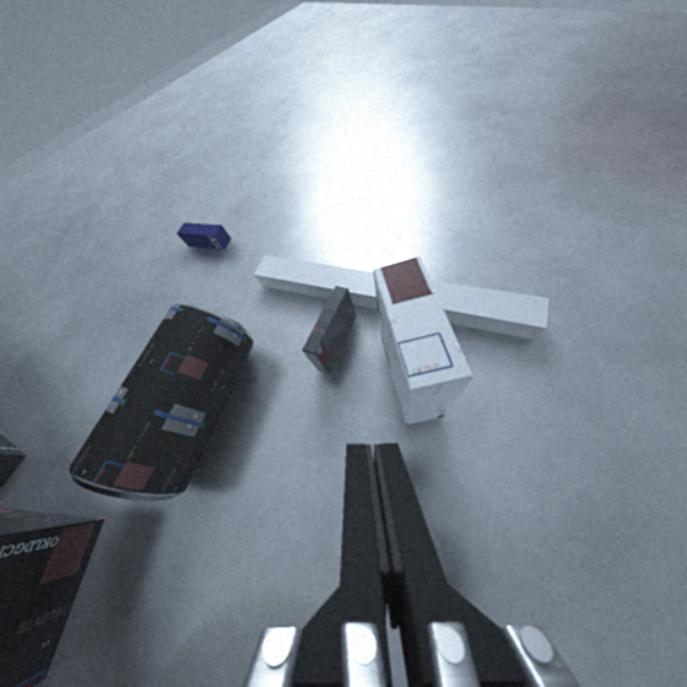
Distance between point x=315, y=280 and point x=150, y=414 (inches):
6.1 inches
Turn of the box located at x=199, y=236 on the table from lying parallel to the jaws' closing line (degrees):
17°
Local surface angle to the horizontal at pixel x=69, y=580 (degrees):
90°
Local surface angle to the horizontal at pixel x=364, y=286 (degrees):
0°
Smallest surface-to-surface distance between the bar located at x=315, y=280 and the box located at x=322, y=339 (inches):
0.5 inches
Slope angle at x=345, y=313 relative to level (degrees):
90°
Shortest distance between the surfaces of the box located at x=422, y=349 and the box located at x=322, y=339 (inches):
1.1 inches
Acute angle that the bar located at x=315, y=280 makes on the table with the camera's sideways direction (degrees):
20°
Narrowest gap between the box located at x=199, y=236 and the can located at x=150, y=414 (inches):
4.5 inches
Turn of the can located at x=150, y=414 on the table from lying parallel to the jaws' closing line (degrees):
73°
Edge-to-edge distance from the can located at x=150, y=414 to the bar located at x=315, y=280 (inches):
2.4 inches
